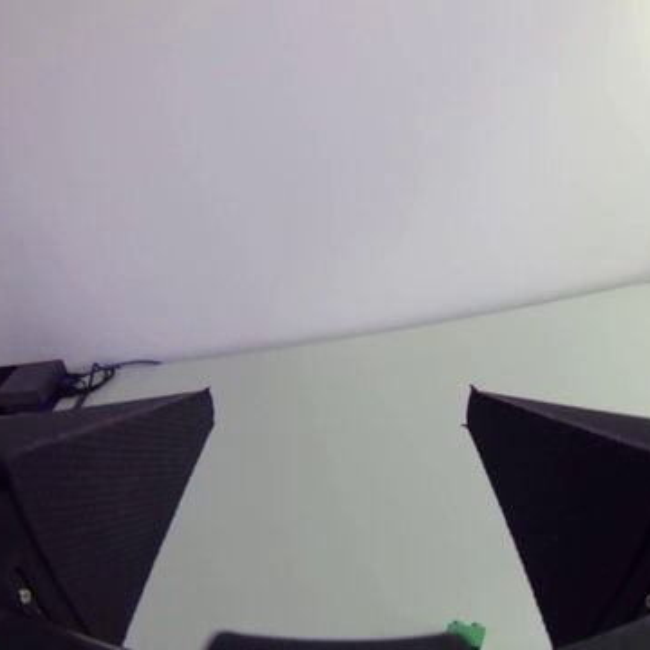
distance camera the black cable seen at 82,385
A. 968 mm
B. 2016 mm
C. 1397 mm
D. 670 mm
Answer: D.
